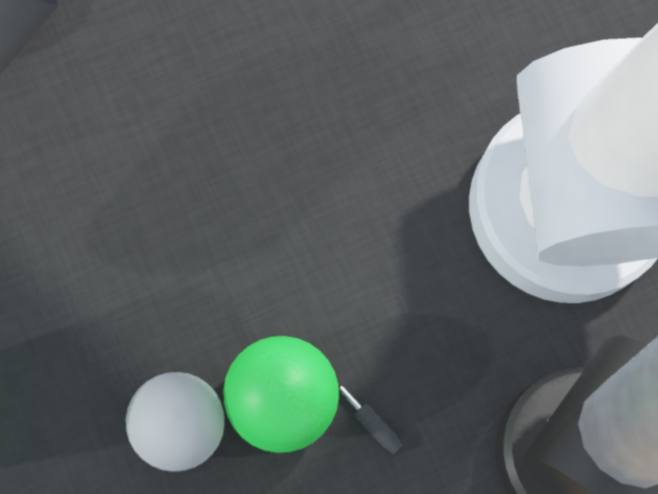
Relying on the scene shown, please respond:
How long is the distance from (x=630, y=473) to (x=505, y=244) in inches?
7.94

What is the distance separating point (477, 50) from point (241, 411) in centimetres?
28.9

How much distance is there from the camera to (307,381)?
71.2 centimetres

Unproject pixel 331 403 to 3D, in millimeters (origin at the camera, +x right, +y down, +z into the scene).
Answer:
(1, 89, 724)

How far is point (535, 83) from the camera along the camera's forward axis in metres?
0.69

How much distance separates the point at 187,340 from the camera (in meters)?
0.78

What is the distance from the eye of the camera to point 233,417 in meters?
0.72

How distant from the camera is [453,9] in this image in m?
0.84

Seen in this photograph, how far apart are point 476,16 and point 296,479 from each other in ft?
1.06

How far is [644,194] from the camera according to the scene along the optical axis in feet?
2.13

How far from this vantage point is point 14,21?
55.3cm

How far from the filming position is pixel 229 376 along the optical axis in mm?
727

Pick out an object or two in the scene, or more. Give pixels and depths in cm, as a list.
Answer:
- plug (373, 423): 76.1 cm
- ball (281, 394): 70.6 cm

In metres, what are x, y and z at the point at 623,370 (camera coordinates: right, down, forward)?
(0.130, 0.055, 0.561)

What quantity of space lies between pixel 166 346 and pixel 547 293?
23.4 centimetres
